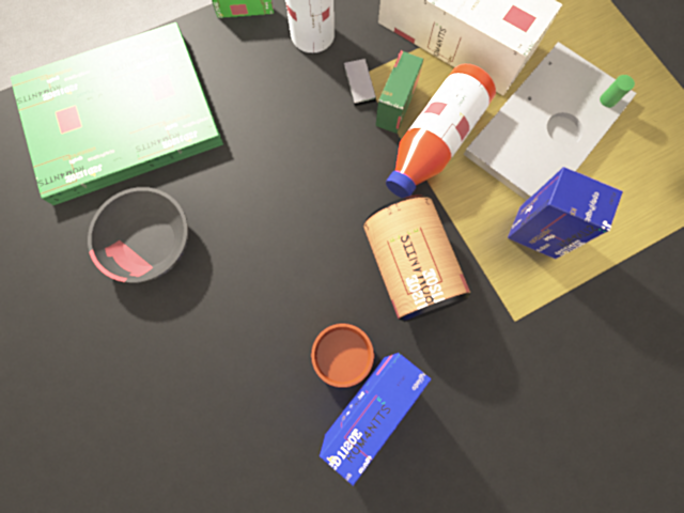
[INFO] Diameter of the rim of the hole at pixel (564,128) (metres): 0.042
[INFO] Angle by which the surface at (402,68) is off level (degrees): 0
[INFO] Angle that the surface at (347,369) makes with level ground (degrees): 0
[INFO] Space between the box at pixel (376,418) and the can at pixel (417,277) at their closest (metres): 0.037
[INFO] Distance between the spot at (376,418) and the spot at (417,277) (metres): 0.135
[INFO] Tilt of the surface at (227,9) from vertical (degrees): 0
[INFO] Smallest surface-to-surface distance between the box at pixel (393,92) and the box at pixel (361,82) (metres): 0.011
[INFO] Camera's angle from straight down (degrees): 14
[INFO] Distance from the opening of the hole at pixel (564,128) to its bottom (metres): 0.009
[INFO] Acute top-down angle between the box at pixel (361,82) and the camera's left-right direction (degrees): 77
